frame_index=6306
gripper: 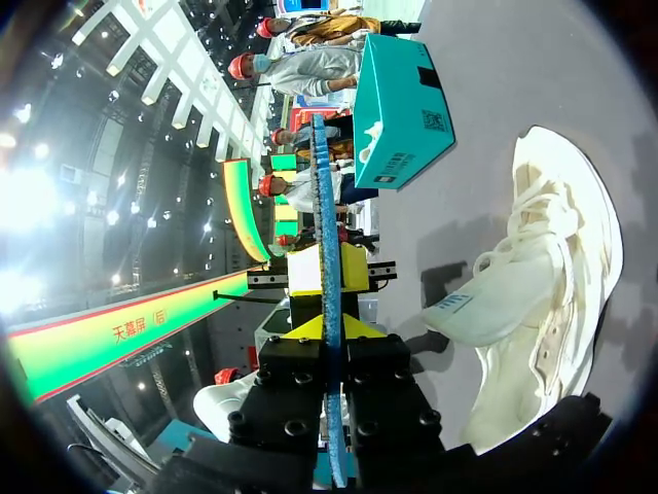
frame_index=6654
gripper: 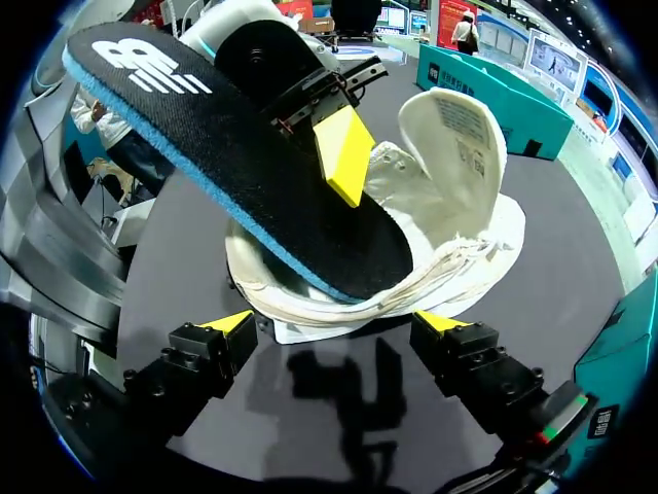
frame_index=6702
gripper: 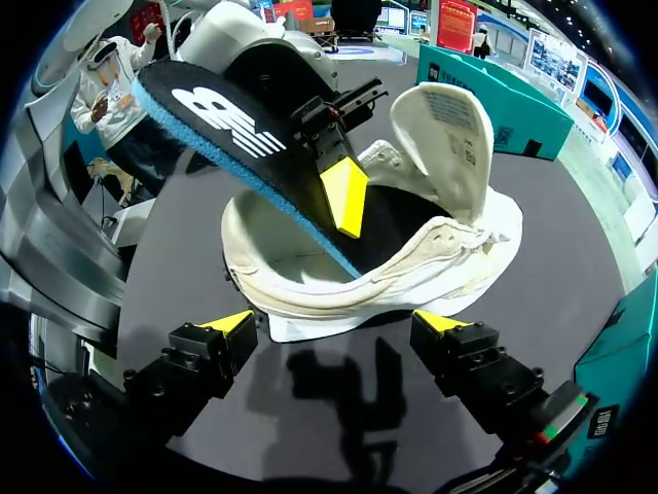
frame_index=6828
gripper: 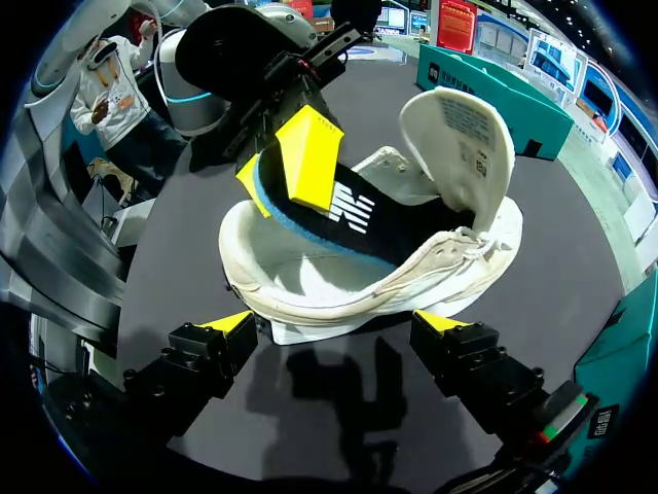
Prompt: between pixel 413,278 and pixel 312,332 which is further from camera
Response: pixel 312,332

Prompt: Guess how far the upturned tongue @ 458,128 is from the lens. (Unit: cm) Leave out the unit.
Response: 9

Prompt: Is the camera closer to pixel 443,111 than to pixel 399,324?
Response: yes

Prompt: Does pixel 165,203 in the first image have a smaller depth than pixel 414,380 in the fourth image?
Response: no

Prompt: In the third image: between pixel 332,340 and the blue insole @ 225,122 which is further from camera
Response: pixel 332,340

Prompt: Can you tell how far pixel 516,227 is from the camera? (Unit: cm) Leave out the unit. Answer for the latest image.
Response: 16

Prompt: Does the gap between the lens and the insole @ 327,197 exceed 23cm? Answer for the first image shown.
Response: no

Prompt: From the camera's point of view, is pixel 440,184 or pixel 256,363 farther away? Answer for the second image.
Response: pixel 256,363

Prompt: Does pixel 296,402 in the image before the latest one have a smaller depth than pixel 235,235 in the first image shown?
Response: yes

